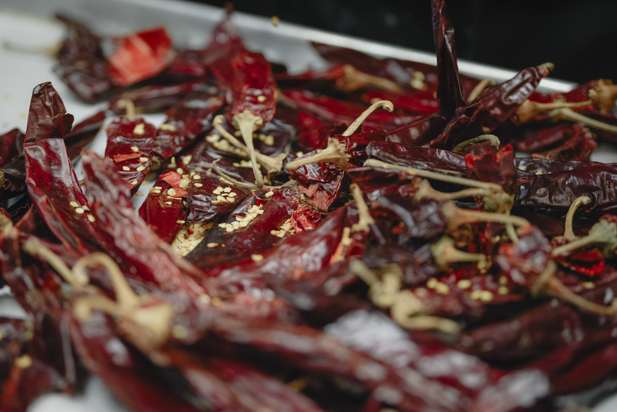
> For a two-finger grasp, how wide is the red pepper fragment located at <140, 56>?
3.5 centimetres.
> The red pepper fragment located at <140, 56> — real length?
5.3 centimetres.
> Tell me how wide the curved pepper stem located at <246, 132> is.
1.4 centimetres.
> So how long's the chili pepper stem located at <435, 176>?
6.0 centimetres.
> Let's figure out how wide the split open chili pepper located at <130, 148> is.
2.6 centimetres.
